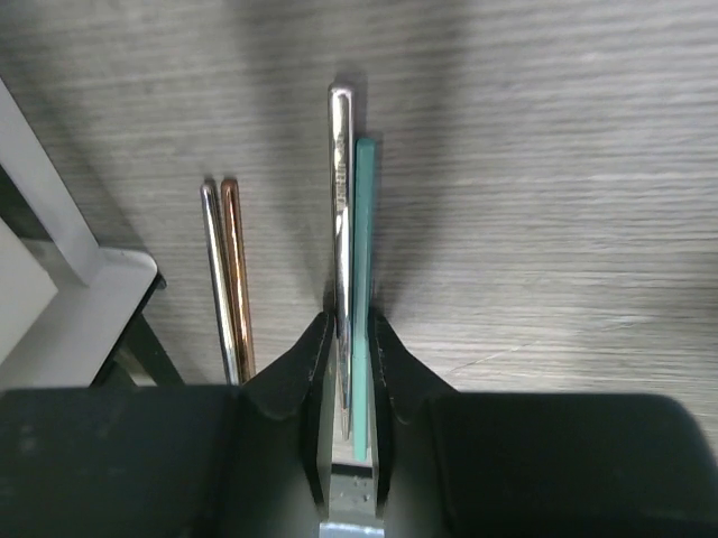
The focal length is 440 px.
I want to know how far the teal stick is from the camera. 9.7 cm.
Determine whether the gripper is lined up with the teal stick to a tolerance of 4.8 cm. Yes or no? No.
